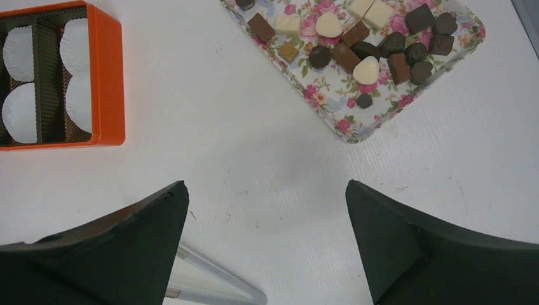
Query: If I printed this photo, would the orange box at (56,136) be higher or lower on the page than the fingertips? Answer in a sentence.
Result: The orange box at (56,136) is higher in the photo.
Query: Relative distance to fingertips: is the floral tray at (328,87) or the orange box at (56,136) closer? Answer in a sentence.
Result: The floral tray is nearest.
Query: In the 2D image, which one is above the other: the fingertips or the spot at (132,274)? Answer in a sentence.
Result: In the 2D image, the fingertips are above the spot at (132,274).
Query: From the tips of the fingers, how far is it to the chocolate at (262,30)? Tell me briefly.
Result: 28.6 centimetres in a straight line.
